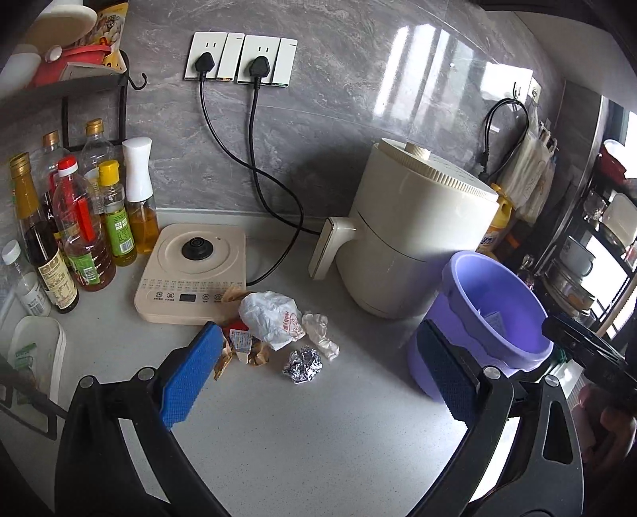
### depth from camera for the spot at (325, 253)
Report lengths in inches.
About 14.7 inches.

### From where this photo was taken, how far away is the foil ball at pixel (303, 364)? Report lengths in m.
That's 0.266 metres.

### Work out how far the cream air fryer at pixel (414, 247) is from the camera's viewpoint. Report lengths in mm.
305 millimetres from the camera.

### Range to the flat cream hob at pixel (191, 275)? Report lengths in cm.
The depth is 34.0 centimetres.

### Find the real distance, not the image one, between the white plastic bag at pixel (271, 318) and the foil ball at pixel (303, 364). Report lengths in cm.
approx 6.6 centimetres

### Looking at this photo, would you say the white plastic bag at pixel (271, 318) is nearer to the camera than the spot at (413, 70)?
yes

